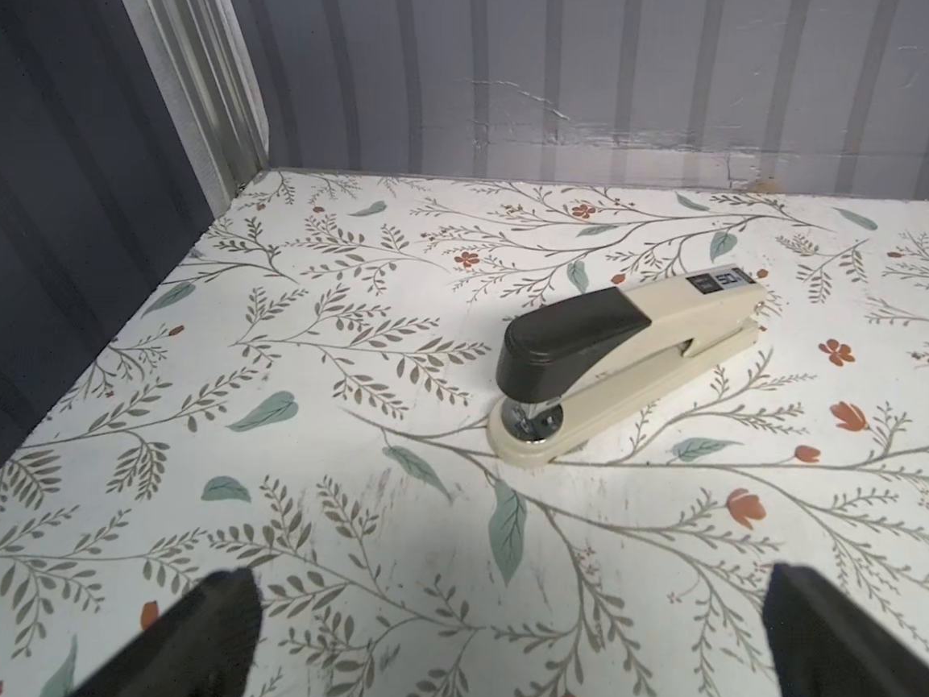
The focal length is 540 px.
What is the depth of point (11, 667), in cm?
19.3
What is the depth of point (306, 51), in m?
0.44
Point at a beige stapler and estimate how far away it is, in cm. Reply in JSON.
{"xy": [603, 350], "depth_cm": 22.3}
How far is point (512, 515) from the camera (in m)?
0.23
